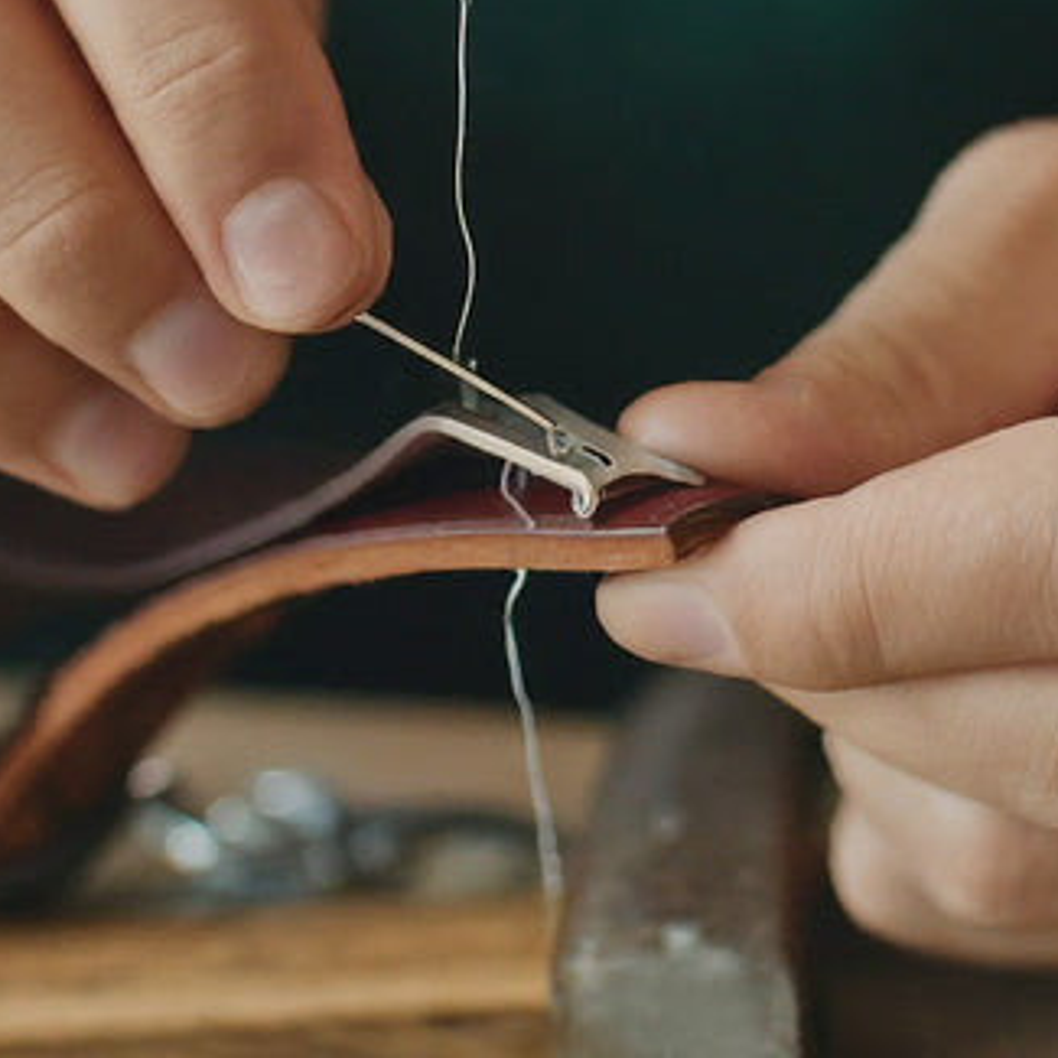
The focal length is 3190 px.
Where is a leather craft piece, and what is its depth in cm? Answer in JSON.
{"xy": [239, 610], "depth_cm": 29.8}
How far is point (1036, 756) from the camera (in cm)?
27.4
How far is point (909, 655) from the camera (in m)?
0.269
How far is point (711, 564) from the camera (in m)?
0.272
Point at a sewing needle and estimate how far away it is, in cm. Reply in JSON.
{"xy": [457, 369], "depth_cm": 28.1}
